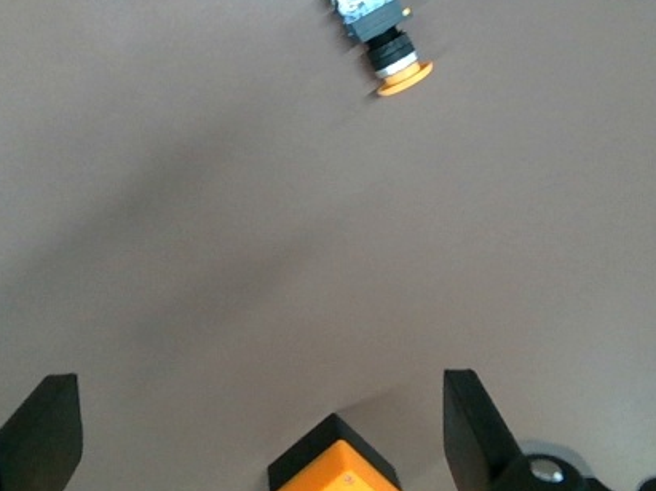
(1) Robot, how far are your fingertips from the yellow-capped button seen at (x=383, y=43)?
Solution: 261 millimeters
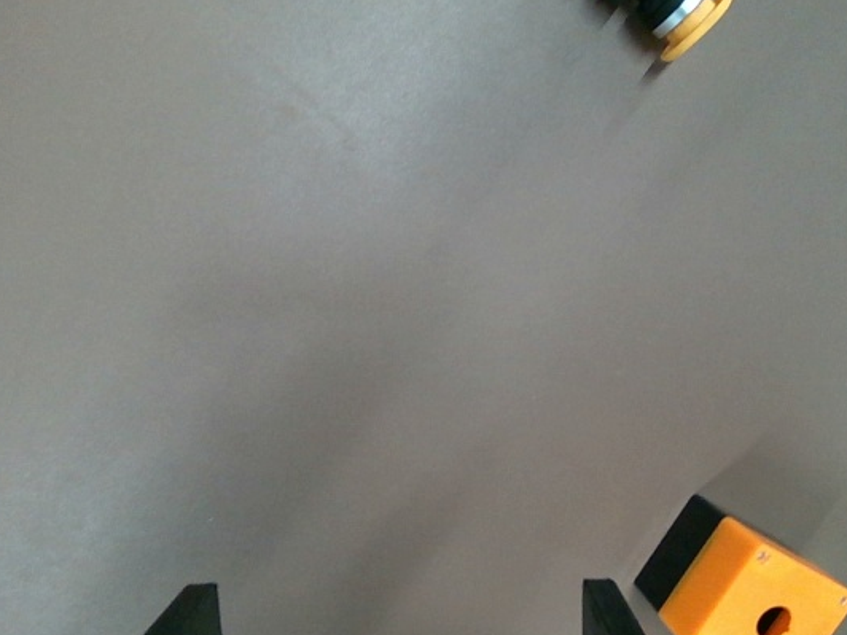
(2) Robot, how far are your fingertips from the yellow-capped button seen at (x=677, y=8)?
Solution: 279 millimeters
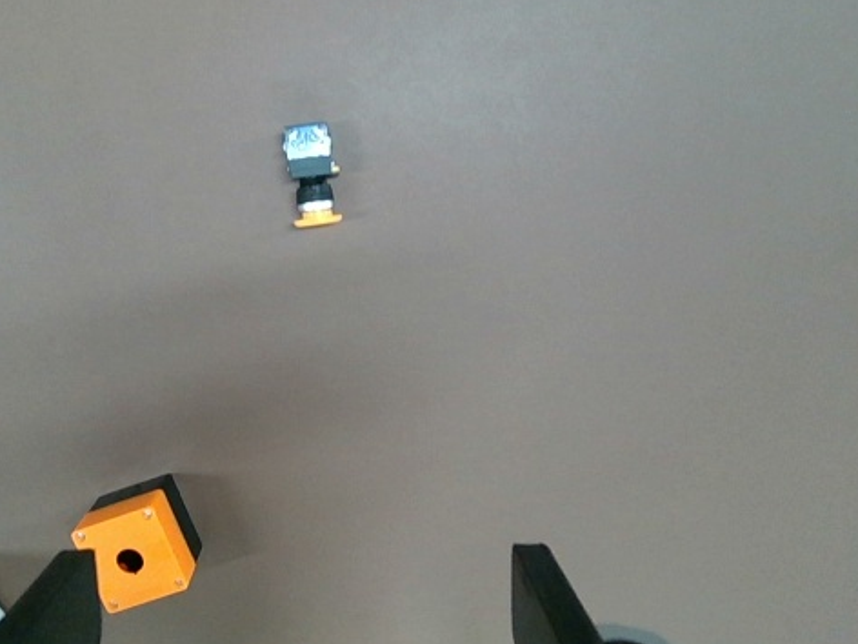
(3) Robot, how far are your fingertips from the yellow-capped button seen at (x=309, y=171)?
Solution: 405 millimeters
